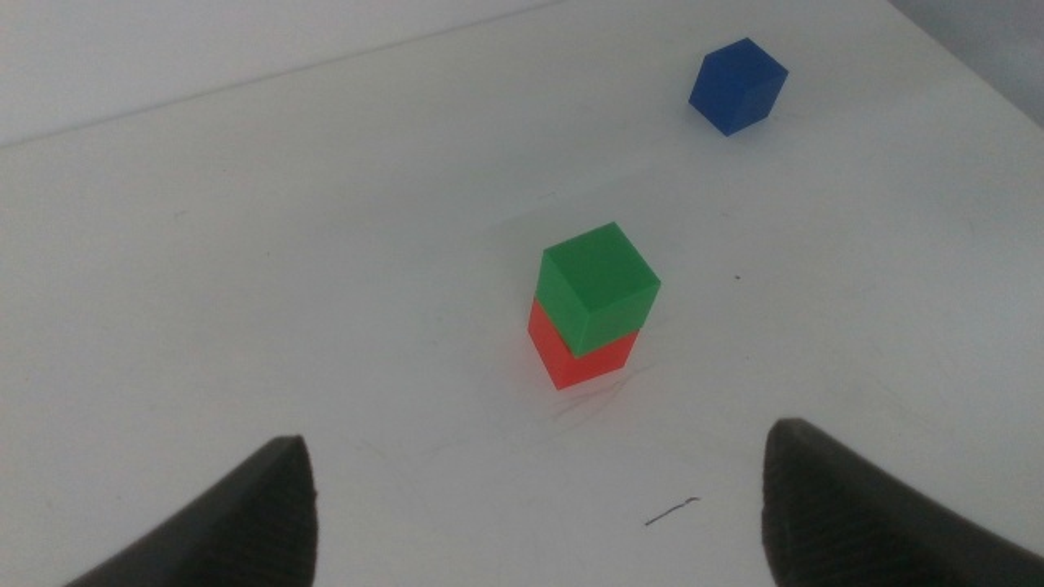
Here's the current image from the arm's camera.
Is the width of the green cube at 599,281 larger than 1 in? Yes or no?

yes

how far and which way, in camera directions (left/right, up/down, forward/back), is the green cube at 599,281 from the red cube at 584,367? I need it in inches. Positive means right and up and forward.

0.1, 2.1, -2.7

